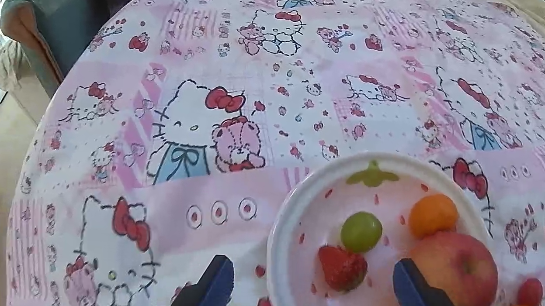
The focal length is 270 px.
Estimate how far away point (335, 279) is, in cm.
18.5
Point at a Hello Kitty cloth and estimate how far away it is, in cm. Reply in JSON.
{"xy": [229, 81], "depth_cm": 27.1}
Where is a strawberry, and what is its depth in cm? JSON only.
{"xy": [343, 266], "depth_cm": 18.5}
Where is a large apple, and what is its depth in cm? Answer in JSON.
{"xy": [455, 263], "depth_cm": 15.1}
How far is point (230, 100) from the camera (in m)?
0.256
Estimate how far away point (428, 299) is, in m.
0.082
